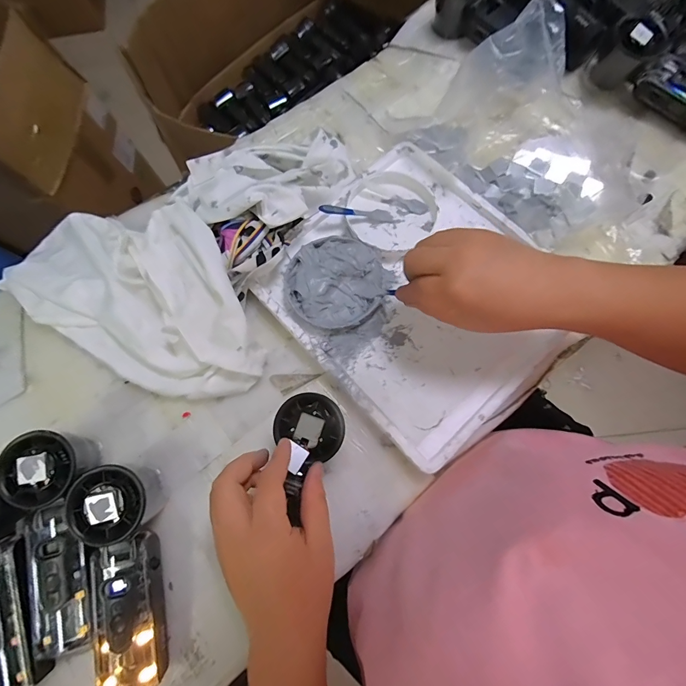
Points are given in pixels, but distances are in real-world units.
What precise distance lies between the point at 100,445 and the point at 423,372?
0.31 m

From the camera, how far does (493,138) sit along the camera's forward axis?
438mm

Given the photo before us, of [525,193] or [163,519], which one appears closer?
[163,519]

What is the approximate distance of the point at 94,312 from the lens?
357 mm

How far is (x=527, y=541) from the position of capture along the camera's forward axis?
0.646ft

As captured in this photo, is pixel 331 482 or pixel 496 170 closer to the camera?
pixel 331 482

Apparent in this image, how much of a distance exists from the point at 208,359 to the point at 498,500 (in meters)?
0.26

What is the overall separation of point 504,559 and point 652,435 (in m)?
1.07

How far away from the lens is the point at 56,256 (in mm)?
381

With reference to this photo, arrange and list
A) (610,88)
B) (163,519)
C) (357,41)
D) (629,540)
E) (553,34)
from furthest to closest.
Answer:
1. (357,41)
2. (610,88)
3. (553,34)
4. (163,519)
5. (629,540)

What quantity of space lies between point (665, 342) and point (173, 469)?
429mm

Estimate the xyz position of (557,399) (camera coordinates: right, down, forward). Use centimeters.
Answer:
(65.1, 17.1, 108.1)

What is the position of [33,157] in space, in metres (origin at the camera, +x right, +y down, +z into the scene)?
(-0.621, -0.373, 0.714)

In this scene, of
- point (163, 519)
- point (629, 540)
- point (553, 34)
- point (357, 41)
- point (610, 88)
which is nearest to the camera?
point (629, 540)

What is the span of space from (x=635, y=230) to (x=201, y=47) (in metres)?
0.90

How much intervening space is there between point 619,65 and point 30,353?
71.6 cm

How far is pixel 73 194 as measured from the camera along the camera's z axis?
0.81m

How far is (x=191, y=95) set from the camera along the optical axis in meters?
0.83

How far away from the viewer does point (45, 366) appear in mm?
355

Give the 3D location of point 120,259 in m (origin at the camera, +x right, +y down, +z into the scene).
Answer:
(-0.224, -0.084, 0.359)

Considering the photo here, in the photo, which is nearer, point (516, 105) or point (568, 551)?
point (568, 551)

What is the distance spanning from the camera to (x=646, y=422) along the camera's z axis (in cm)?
97.3

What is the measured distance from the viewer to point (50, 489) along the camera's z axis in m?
0.29
